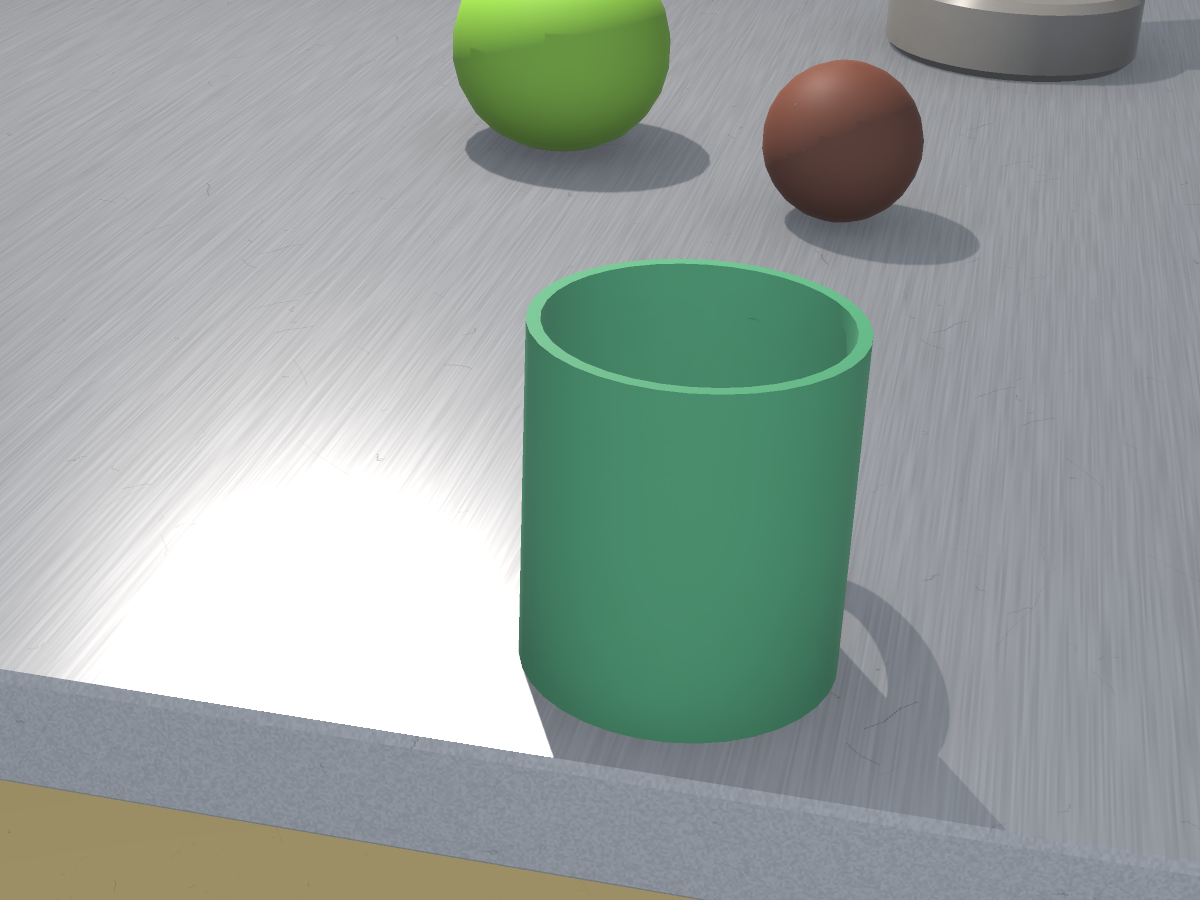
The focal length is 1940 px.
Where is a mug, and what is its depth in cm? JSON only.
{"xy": [688, 495], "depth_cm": 38.0}
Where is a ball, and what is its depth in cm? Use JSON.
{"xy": [843, 141], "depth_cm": 66.1}
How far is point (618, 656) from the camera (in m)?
0.400
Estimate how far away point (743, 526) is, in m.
0.384
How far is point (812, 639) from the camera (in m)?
0.408
